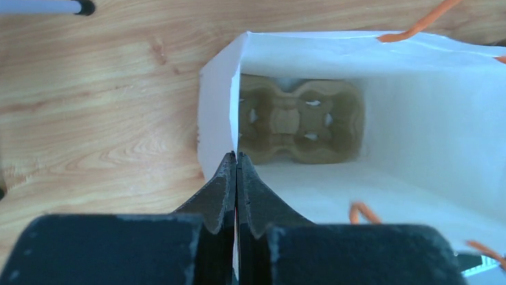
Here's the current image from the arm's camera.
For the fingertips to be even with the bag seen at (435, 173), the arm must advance 6 cm.
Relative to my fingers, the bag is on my right.
